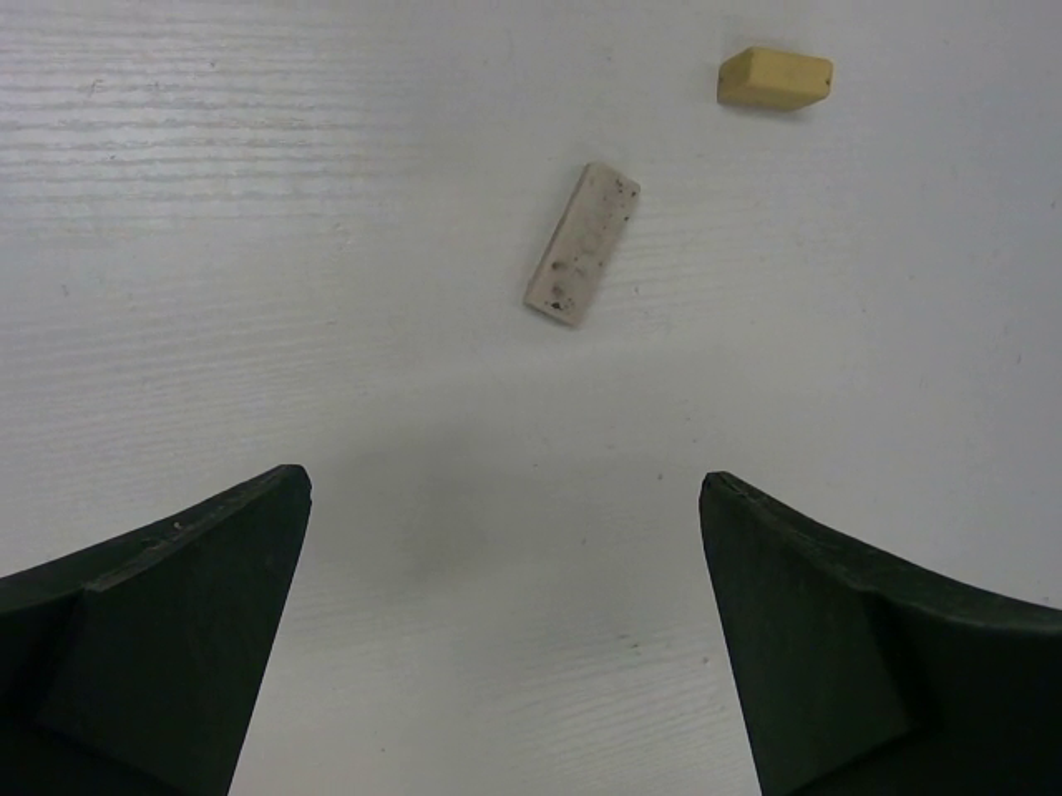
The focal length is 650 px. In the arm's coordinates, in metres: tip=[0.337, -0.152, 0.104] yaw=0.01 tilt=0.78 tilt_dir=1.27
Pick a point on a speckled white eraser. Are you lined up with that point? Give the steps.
Speckled white eraser: at (581, 242)
Where the gripper would land, going straight down: (439, 422)
Error right in the picture ≈ 0.047 m
Error up in the picture ≈ 0.063 m
Picture right, in the arm's axes = (cos(yaw), sin(yaw)) = (cos(0.01), sin(0.01)) = (1.000, 0.010)
Picture up, in the arm's axes = (-sin(yaw), cos(yaw)) = (-0.010, 1.000)
Move = error right × picture right + error up × picture up = 0.047 × (1.000, 0.010) + 0.063 × (-0.010, 1.000) = (0.046, 0.063) m
Target = tip + move = (0.337, -0.152) + (0.046, 0.063) = (0.383, -0.089) m
Distance to move = √(0.046² + 0.063²) = 0.078 m
Lined up (within 0.02 m)? 0.078 ≥ 0.02, so no
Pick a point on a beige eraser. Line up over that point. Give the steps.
Beige eraser: at (775, 78)
Where the gripper would land, going straight down: (439, 422)
Error right in the picture ≈ 0.110 m
Error up in the picture ≈ 0.117 m
Picture right, in the arm's axes = (cos(yaw), sin(yaw)) = (cos(0.01), sin(0.01)) = (1.000, 0.010)
Picture up, in the arm's axes = (-sin(yaw), cos(yaw)) = (-0.010, 1.000)
Move = error right × picture right + error up × picture up = 0.110 × (1.000, 0.010) + 0.117 × (-0.010, 1.000) = (0.109, 0.118) m
Target = tip + move = (0.337, -0.152) + (0.109, 0.118) = (0.446, -0.034) m
Distance to move = √(0.109² + 0.118²) = 0.161 m
Lined up to begin with (within 0.02 m)? 0.161 ≥ 0.02, so no
